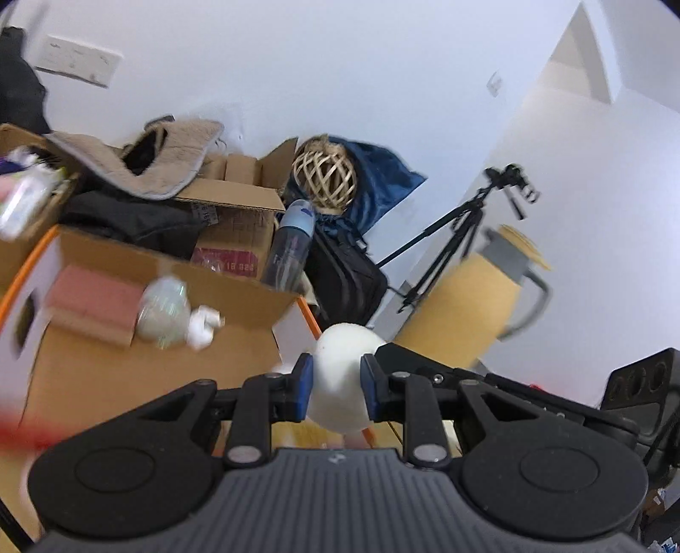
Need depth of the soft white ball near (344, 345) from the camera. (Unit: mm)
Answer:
around 152 millimeters
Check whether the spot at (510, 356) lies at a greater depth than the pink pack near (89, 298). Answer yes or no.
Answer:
yes
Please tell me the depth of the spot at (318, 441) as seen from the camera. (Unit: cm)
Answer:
around 24.5 centimeters
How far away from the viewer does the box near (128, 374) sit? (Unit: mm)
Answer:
around 241 millimeters
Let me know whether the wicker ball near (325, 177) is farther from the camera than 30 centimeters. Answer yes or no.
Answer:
yes
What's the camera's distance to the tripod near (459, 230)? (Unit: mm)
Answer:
around 994 millimeters
